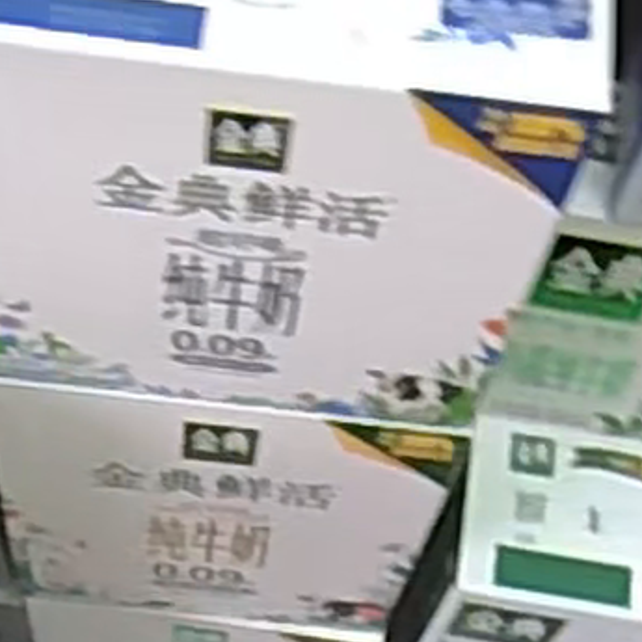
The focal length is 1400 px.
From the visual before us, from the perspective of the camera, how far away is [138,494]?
32.02 inches

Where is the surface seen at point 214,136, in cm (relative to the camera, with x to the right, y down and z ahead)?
(-4.2, -7.2, 56.0)

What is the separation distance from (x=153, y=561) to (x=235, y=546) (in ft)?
0.199

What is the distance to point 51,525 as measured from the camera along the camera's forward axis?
85.3cm

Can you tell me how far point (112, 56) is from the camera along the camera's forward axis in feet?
1.733

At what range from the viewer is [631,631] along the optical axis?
922 millimetres

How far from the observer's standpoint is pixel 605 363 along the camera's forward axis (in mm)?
891

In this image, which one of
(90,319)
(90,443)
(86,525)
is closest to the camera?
(90,319)

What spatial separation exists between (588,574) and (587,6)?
442mm

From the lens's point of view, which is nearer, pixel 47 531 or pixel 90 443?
pixel 90 443

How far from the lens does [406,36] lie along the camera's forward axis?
54.7 centimetres

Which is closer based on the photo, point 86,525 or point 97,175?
point 97,175

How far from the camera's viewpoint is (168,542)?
0.863 meters

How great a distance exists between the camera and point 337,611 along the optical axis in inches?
37.12

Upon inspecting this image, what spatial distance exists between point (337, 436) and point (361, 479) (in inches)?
1.89

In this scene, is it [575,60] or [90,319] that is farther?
[90,319]

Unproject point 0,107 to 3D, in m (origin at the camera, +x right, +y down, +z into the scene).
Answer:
(-0.125, -0.083, 0.551)

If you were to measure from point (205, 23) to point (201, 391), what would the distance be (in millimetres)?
231

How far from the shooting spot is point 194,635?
3.266 ft

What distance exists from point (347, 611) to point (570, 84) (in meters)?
0.496

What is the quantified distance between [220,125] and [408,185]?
0.263 ft

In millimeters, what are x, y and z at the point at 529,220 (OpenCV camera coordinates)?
(85, -40, 592)

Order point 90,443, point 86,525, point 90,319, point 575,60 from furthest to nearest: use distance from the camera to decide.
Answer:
1. point 86,525
2. point 90,443
3. point 90,319
4. point 575,60
